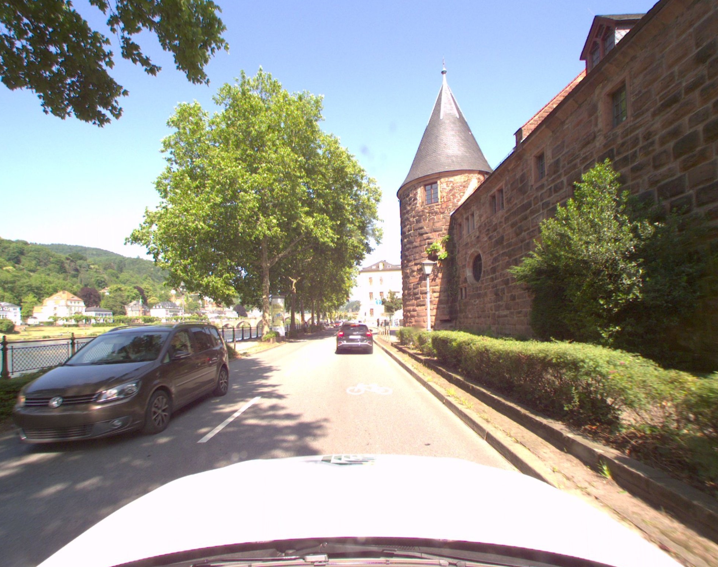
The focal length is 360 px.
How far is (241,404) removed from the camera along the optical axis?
6.60m

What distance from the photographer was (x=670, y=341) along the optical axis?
908cm

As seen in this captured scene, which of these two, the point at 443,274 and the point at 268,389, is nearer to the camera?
the point at 268,389

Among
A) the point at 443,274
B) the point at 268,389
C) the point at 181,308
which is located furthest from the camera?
the point at 443,274

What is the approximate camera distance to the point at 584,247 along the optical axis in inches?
355

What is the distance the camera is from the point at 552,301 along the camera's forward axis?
11058 millimetres

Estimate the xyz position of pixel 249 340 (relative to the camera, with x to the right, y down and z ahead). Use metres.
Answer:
(-9.46, 4.89, 30.02)

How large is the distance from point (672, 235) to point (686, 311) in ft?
5.78

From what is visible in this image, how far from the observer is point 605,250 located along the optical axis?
825cm

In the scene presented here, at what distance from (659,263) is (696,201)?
1462 mm

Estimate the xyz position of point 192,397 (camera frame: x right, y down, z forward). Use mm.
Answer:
(-2947, 1981, 6022)

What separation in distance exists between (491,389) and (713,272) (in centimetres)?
617

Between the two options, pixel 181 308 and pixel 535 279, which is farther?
pixel 181 308

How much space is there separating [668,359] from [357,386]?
759 centimetres

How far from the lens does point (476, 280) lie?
2326cm

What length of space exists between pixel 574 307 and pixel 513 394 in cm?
556

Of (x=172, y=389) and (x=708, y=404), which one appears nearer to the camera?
(x=708, y=404)

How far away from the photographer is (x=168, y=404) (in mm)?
5325

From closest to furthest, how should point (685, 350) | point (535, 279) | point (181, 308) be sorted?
point (685, 350) → point (535, 279) → point (181, 308)

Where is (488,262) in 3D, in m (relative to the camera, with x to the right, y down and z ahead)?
(7.11, -1.09, 20.38)

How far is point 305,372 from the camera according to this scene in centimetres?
1076

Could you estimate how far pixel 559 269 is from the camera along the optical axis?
1074 cm

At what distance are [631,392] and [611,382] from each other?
0.91 ft
